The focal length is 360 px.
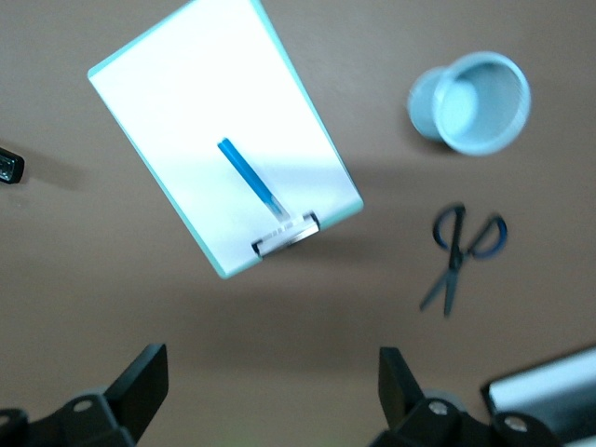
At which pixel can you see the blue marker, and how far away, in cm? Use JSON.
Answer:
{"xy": [250, 178], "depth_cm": 45.0}

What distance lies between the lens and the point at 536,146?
44.7 centimetres

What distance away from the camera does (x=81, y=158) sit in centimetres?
46.2

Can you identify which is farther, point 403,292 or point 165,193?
point 403,292

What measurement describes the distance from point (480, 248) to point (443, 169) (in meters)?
0.122

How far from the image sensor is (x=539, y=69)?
422 millimetres

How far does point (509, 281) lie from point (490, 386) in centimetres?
16.5

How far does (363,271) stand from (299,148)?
0.189 meters

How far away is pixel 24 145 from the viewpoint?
45.9 cm

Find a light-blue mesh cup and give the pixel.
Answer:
(473, 102)

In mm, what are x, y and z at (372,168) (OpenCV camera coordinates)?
(91, -73, 459)

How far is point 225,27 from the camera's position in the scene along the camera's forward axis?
1.360 feet

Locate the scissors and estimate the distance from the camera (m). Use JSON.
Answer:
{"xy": [458, 253], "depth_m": 0.488}

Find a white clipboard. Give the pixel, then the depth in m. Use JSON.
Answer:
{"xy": [186, 94], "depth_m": 0.436}

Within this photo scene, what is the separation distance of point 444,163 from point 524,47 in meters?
0.156

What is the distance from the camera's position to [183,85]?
1.421 feet

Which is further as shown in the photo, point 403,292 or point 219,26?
point 403,292

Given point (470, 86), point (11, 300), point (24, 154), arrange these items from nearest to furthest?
point (470, 86)
point (24, 154)
point (11, 300)

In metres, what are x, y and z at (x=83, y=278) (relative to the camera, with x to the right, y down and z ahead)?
(-0.309, 0.077, 0.510)

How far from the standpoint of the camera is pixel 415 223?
478 mm

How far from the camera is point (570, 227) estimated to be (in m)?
0.476
